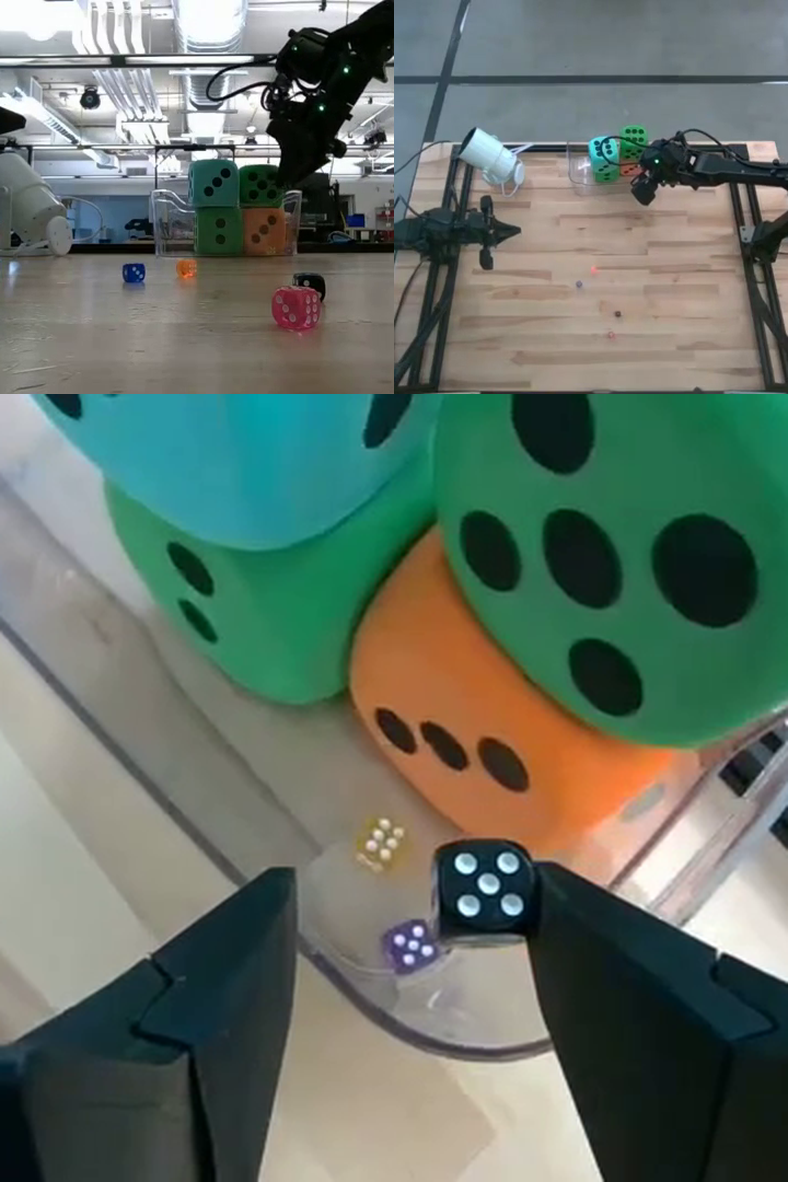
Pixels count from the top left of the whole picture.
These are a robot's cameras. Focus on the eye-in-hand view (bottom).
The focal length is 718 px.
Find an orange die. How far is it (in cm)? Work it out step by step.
Location: (482, 743)
Opposite edges: (371, 608), (599, 819)
Size in the image = √((599 − 371)² + (819 − 608)²) = 311 px
True size ≈ 7.6 cm
Distance from the camera = focal length × true size ÷ size in the image = 718 × 7.6 ÷ 311 = 17.5 cm
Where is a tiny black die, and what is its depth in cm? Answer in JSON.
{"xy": [489, 887], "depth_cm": 10.5}
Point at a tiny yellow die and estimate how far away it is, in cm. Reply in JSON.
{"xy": [377, 846], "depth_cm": 23.0}
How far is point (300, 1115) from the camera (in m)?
0.203
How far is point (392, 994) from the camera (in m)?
0.216
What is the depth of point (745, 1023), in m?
0.063
